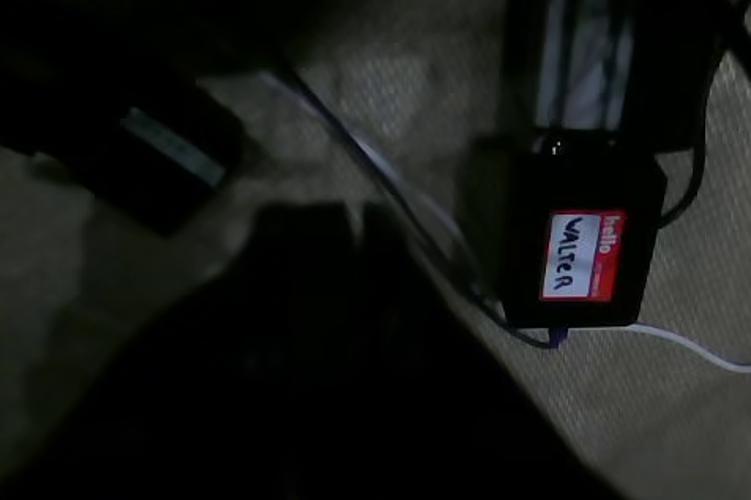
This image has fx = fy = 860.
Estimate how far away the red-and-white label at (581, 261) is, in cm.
62.6
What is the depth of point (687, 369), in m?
0.761
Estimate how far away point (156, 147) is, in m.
0.607
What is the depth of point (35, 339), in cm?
71.1
